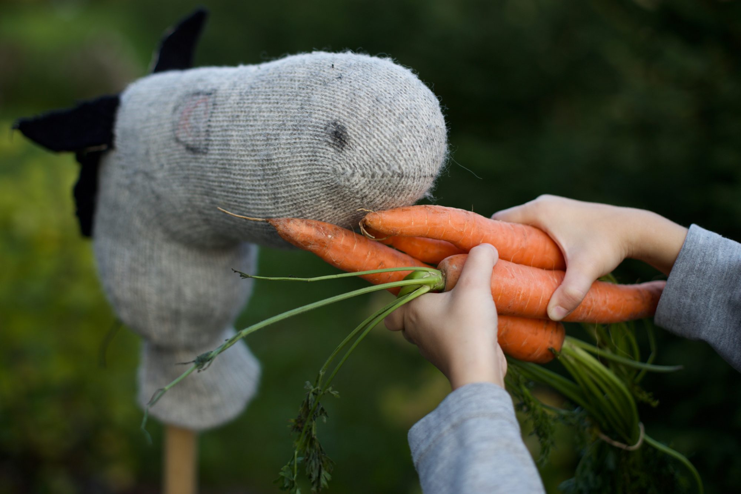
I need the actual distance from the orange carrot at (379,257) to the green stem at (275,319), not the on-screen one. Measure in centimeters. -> distance from the orange carrot at (379,257) to the green stem at (275,319) is roughly 8.1 cm
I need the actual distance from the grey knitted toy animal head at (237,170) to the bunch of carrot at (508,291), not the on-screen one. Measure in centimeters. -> distance from the grey knitted toy animal head at (237,170) to the bunch of carrot at (508,291) is roughly 16.4 cm
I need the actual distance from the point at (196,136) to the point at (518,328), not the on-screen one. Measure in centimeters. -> distance from the point at (196,136) to the point at (518,328) is roughly 21.4 cm
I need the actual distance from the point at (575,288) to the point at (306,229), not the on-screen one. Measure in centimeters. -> distance from the point at (575,288) to the point at (306,229) is roughly 14.8 cm
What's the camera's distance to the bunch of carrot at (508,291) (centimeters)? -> In this image, the depth of the bunch of carrot at (508,291) is roughly 39.4 cm.
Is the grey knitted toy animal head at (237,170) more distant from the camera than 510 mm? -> No
